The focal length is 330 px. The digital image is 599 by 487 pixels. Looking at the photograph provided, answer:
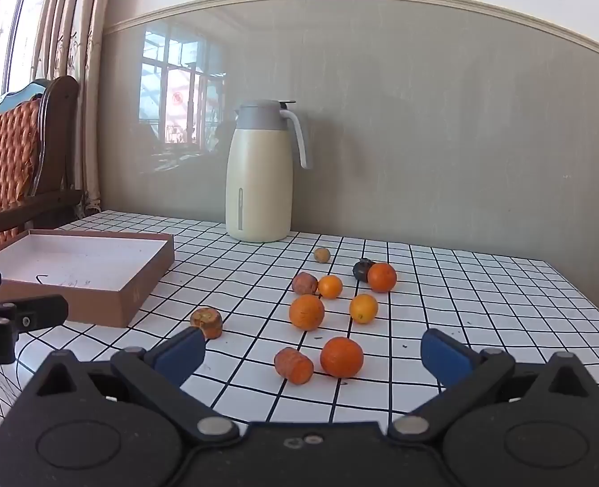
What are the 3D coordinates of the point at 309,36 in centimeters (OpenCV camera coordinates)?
(1.8, -46.7, 65.1)

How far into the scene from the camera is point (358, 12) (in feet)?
1.993

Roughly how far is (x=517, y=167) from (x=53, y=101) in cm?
119.6

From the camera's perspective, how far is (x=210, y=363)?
0.305 m

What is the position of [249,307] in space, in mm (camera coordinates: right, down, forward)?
(-63, 81, 415)

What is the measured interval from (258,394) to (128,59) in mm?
947

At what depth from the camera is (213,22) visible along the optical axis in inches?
26.99

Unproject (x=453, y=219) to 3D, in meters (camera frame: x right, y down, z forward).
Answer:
(0.339, -0.054, 0.685)

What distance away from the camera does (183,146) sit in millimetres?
796

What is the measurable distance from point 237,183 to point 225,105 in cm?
24.7

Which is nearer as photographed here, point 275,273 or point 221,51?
point 275,273

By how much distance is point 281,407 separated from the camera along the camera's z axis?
0.255 m

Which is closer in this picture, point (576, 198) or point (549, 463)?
point (549, 463)

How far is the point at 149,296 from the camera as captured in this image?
0.423 m

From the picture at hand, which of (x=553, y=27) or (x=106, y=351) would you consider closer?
(x=106, y=351)

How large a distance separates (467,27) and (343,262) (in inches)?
23.26

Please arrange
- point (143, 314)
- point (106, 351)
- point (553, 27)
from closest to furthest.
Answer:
point (106, 351) → point (143, 314) → point (553, 27)

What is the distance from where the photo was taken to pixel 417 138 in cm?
66.0

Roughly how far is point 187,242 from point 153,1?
739mm

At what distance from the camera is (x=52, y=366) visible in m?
0.065

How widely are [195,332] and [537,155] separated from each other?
0.782 metres

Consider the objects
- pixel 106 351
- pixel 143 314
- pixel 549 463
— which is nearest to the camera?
pixel 549 463

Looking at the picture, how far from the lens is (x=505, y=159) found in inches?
24.35
